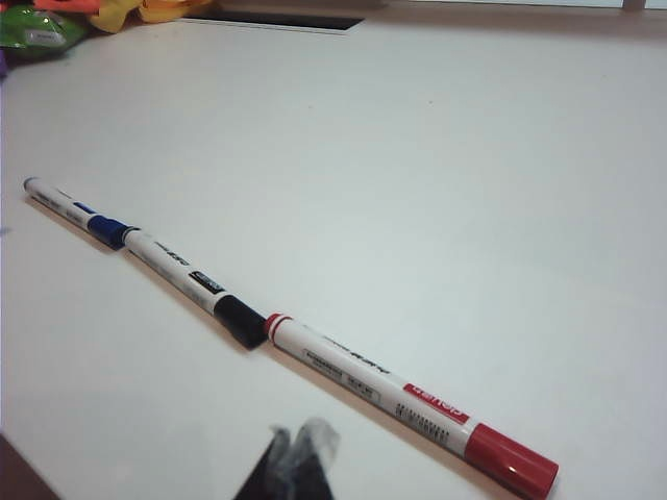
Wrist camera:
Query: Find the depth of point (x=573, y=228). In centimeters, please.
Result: 28
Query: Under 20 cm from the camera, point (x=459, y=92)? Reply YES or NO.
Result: NO
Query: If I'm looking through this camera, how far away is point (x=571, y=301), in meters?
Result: 0.24
